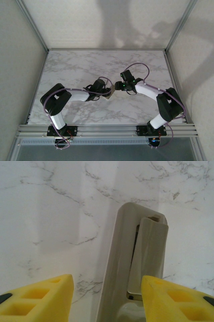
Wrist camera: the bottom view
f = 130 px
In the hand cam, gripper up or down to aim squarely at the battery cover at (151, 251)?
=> As shown by the wrist cam, the gripper reaches the battery cover at (151, 251) in aim by moving up.
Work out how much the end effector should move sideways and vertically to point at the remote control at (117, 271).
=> The end effector points straight at the remote control at (117, 271) after shifting 0.7 centimeters to the right and 0.6 centimeters up.
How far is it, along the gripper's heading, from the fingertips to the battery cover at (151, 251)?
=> Only counting the approach direction, the battery cover at (151, 251) is forward of the fingertip plane by 1.6 centimeters.
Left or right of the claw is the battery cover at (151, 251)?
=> To grasp the battery cover at (151, 251), the jaws have to slide right.
